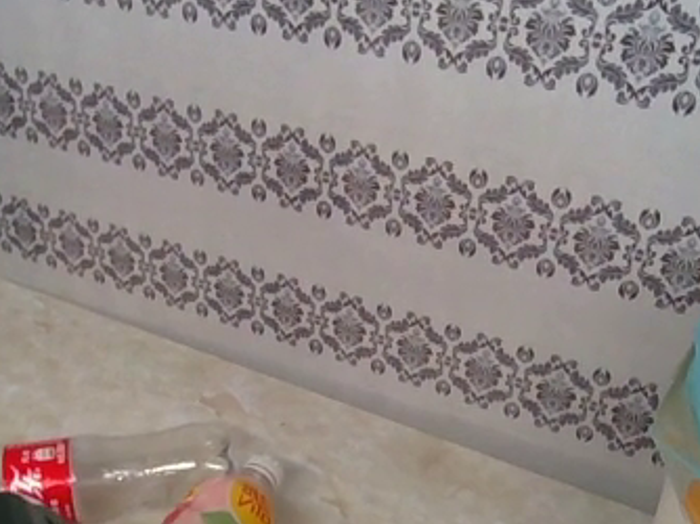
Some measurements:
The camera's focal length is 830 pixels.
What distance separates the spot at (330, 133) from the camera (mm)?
637
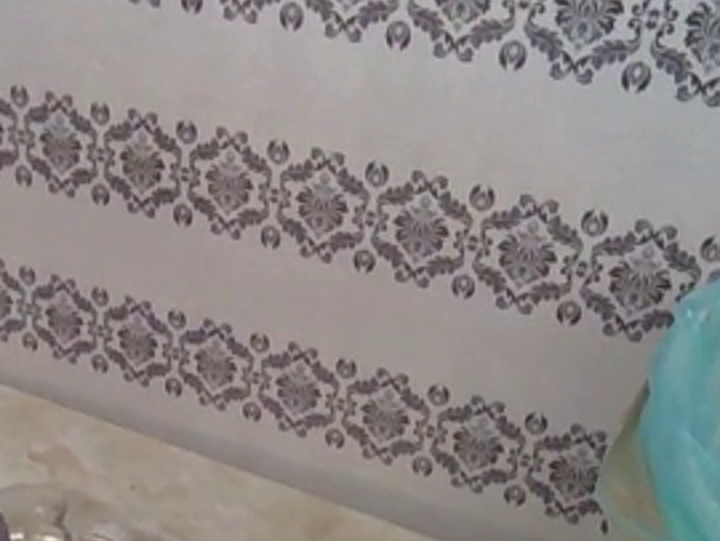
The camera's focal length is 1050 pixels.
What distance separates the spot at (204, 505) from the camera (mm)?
684
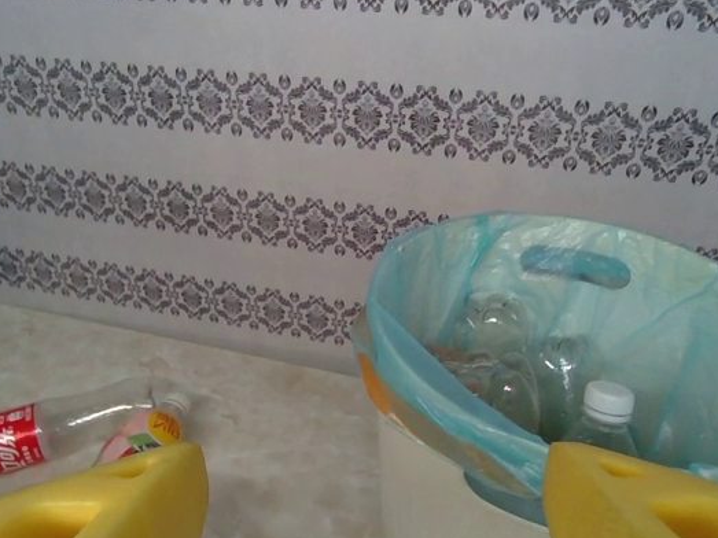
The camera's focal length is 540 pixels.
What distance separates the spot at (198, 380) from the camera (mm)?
701
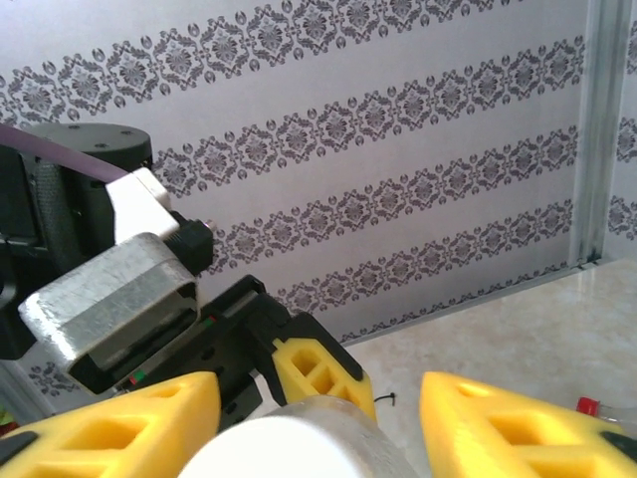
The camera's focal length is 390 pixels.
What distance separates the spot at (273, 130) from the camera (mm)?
546
